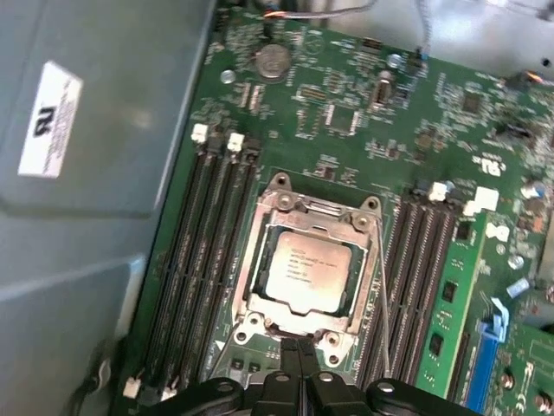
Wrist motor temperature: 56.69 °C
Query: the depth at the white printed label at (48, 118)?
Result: 9.2 centimeters
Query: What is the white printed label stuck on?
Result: The grey metal panel
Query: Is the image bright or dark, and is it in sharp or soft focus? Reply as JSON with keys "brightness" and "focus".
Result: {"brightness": "bright", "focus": "soft"}
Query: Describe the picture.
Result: A black gripper reaches toward a metal-framed CPU socket on a green motherboard with memory slots on both sides, beside a grey metal panel with a white label.
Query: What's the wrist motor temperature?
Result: The wrist motor temperature is 56.69 °C.
